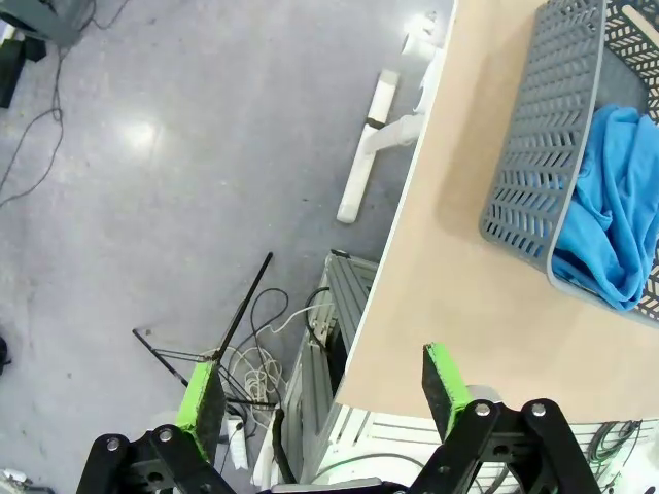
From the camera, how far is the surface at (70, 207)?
Somewhere near 44.2 in.
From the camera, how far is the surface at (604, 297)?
Somewhere near 9.2 in.
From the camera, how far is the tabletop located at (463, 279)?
Somewhere near 14.1 in.
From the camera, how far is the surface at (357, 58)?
Somewhere near 43.4 in.
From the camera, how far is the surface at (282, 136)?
Somewhere near 44.9 in.
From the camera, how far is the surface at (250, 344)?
Somewhere near 50.7 in.
